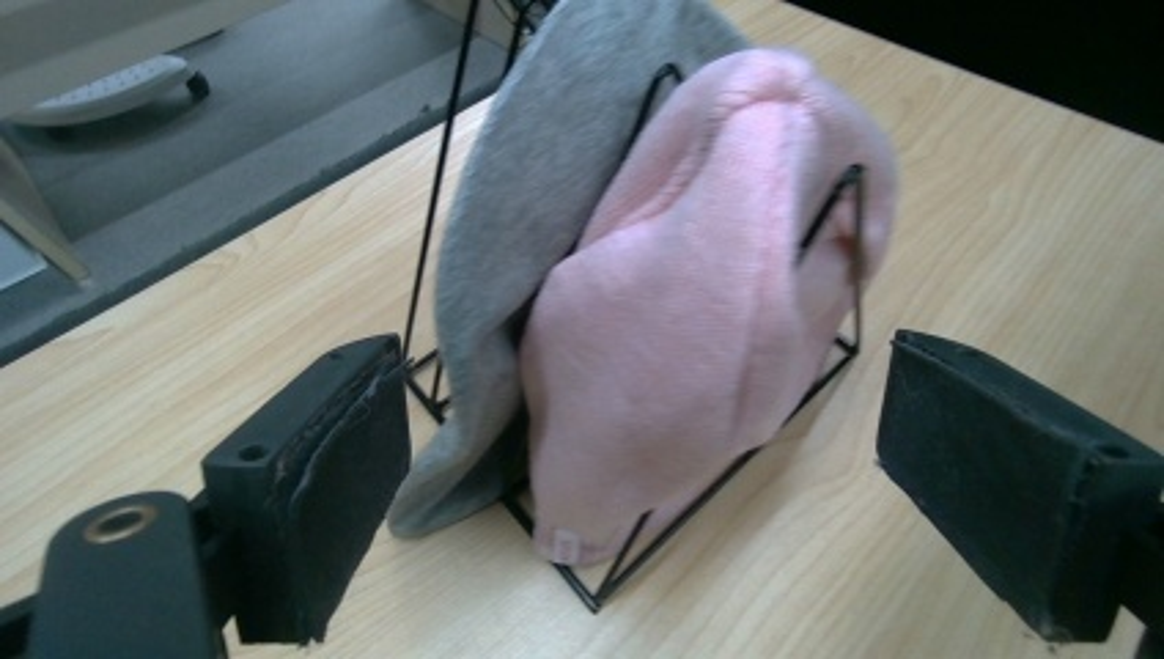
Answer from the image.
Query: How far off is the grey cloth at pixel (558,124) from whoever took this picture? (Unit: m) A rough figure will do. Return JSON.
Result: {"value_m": 0.17}
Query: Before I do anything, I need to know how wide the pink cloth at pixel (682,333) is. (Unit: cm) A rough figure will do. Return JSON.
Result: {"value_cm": 7}
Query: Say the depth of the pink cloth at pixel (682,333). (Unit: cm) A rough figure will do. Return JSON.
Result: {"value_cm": 14}
